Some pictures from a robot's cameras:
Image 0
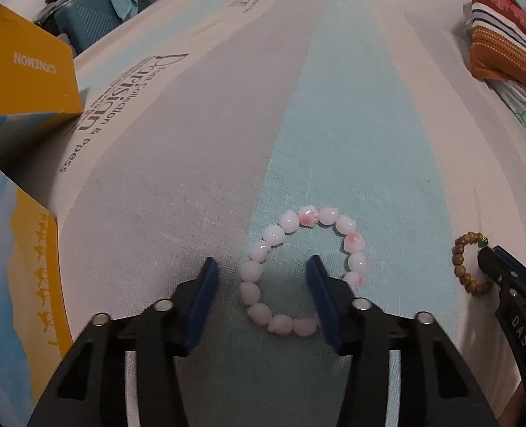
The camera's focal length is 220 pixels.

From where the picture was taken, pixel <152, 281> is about 11 cm away.
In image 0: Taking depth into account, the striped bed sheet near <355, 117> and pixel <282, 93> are 7 cm apart.
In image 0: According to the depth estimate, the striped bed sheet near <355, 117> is 18 cm from the camera.
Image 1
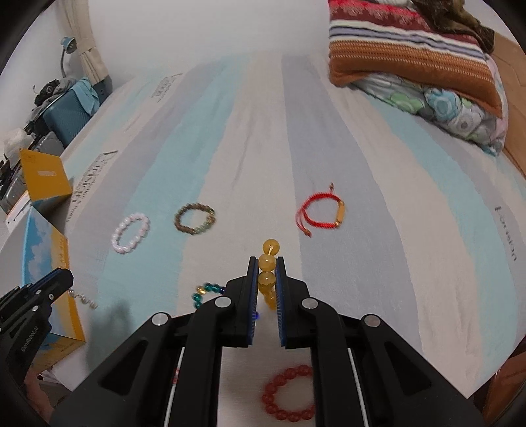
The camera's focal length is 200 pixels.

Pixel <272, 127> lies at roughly 43 cm from the camera.
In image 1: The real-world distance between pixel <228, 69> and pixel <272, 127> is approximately 56 cm.
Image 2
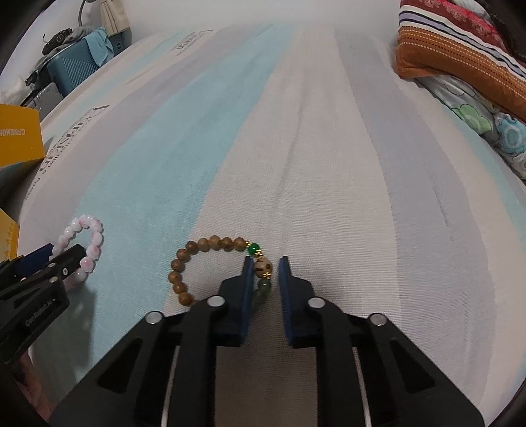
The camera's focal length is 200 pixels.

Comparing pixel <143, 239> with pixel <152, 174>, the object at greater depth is pixel <152, 174>.
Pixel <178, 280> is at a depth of 11 cm.
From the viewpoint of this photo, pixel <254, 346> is 9 cm away.
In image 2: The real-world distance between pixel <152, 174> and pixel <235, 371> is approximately 17 cm.
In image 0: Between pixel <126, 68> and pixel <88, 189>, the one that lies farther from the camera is pixel <126, 68>.
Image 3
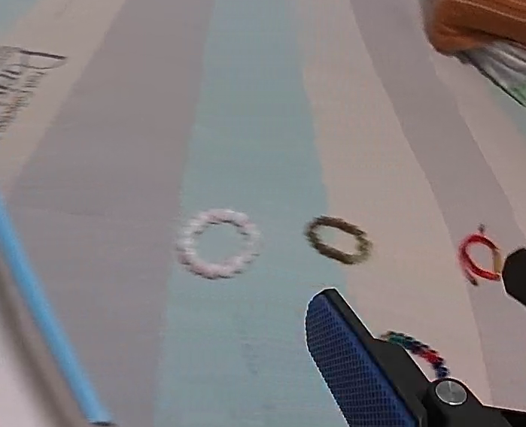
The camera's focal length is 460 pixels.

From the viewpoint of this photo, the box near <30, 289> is 19 cm away.
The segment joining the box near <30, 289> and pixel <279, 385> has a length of 20 cm.
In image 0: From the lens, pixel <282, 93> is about 20 cm away.
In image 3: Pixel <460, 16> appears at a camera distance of 83 cm.
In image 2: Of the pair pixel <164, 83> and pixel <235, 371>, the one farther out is pixel <164, 83>.
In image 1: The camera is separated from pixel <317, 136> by 40 cm.
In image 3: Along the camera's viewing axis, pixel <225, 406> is 30 cm out.
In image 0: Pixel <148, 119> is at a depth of 19 cm.
